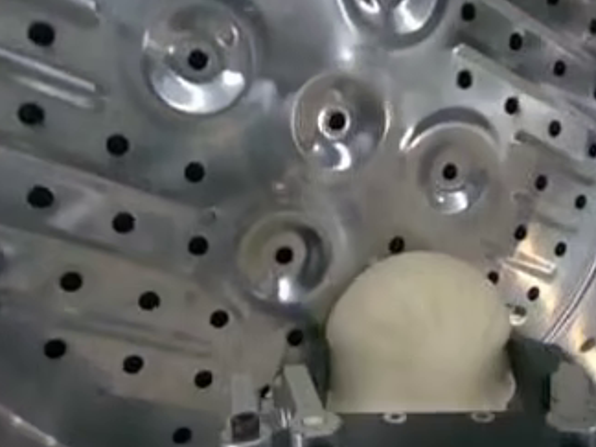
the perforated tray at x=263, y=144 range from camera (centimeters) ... 20.9
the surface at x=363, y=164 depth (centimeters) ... 22.0
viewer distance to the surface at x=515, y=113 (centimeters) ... 23.3
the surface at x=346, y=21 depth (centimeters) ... 20.8
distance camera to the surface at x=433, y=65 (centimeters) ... 22.0
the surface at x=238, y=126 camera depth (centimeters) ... 20.6
